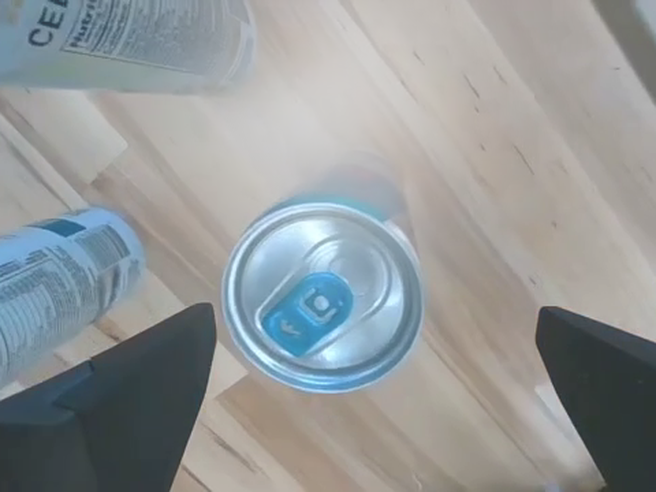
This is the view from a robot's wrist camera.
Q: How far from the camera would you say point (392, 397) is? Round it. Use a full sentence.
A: The camera's distance to point (392, 397) comes out to 27 centimeters.
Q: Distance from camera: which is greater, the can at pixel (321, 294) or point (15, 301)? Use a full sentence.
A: Measured from the camera, the farther of the can at pixel (321, 294) and point (15, 301) is point (15, 301).
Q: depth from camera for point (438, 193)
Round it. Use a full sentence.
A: As far as I can tell, point (438, 193) is 23 centimeters from the camera.
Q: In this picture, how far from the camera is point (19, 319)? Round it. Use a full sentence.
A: From where the picture was taken, point (19, 319) is about 17 centimeters away.
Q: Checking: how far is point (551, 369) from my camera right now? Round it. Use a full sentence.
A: Measured from the camera, point (551, 369) is 10 centimeters away.
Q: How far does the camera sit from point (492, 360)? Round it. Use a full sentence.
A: From where the picture was taken, point (492, 360) is about 25 centimeters away.
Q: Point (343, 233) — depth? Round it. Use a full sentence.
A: The camera sees point (343, 233) at a depth of 11 centimeters.
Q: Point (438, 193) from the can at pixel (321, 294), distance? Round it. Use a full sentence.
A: Measured in 3D, the distance from point (438, 193) to the can at pixel (321, 294) is 14 centimeters.
